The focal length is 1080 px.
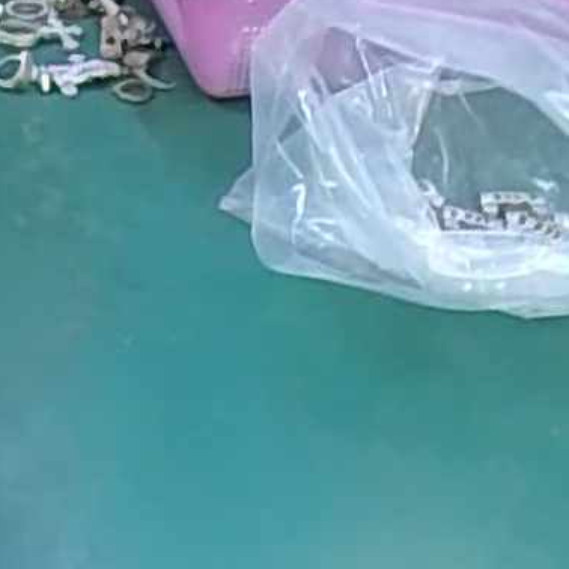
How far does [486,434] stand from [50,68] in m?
0.303

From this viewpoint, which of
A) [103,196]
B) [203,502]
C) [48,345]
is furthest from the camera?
[103,196]

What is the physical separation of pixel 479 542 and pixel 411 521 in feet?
0.077

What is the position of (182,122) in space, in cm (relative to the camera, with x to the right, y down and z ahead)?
(-5.0, -8.1, 53.9)

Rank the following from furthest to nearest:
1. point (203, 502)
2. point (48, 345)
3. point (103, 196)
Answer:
point (103, 196), point (48, 345), point (203, 502)

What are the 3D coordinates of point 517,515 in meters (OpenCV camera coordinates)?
(0.080, 0.079, 0.366)

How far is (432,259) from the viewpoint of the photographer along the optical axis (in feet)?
1.260

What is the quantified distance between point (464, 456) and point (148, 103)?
262 millimetres

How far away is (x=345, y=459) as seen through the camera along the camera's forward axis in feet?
1.252

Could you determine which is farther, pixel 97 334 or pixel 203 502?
pixel 97 334

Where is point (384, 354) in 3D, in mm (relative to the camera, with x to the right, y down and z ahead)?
(39, 27, 422)

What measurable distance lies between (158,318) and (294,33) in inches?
4.89

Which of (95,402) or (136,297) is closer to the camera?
(95,402)

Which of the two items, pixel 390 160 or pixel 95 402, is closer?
pixel 95 402

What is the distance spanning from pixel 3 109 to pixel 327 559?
0.965 feet

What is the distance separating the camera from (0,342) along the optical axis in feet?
1.345

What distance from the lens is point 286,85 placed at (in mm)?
420

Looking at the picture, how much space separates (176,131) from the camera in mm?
532

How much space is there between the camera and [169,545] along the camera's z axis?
1.154 feet

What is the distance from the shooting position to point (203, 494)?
0.368 metres

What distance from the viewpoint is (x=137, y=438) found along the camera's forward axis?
0.380 metres

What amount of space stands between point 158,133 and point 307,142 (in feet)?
0.468

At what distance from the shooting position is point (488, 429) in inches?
15.62
